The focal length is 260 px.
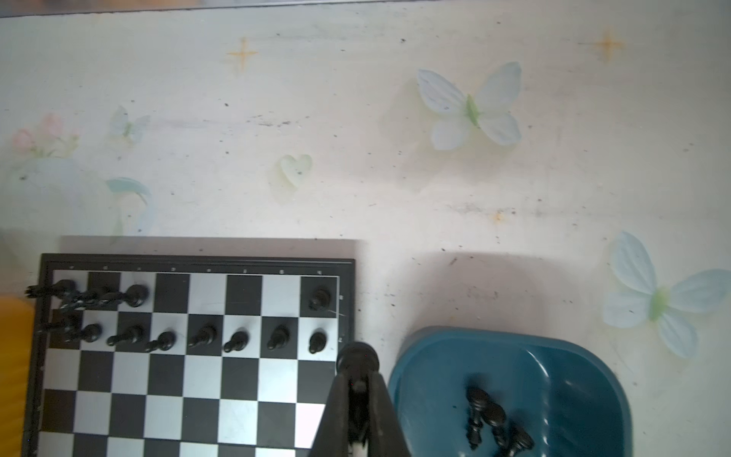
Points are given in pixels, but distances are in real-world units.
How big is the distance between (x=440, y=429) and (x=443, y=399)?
2.5cm

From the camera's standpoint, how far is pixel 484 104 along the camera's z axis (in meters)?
0.26

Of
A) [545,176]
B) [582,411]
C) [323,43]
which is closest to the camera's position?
[582,411]

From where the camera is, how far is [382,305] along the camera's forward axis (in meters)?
0.25

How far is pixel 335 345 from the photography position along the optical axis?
0.762 feet

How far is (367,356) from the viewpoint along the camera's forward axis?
0.10m

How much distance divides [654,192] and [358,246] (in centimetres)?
28.8

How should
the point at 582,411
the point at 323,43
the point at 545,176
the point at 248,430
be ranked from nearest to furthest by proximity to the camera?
the point at 582,411 → the point at 248,430 → the point at 545,176 → the point at 323,43

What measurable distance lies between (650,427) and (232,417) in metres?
0.38

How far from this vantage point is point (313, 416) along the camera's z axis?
0.23 m

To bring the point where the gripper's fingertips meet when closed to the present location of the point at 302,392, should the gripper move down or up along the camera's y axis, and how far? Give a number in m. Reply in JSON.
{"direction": "down", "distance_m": 0.076}

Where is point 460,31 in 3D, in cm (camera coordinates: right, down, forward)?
(10.8, -20.7, 26.9)

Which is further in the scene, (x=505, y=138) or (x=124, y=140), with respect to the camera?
(x=124, y=140)

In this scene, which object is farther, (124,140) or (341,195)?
(124,140)

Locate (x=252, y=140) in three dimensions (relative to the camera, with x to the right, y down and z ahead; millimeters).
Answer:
(-113, -102, 274)

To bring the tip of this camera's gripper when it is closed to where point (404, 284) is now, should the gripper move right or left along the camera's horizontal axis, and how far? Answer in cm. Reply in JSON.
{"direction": "right", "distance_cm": 4.7}

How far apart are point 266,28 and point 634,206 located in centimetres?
41.4

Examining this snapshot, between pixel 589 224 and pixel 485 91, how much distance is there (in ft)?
0.52

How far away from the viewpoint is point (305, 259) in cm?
24.0

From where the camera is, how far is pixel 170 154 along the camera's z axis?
279 mm

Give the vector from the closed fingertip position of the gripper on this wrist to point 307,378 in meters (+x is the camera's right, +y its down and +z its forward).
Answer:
(-0.045, 0.065, 0.137)

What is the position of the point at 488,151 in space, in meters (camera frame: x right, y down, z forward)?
(0.131, -0.085, 0.257)

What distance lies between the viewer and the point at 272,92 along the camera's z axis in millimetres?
277

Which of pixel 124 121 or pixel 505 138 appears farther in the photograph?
pixel 124 121

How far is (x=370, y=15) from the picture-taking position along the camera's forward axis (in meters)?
0.28

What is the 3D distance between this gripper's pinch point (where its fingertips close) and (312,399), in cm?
16.3

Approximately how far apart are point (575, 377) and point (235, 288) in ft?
0.98
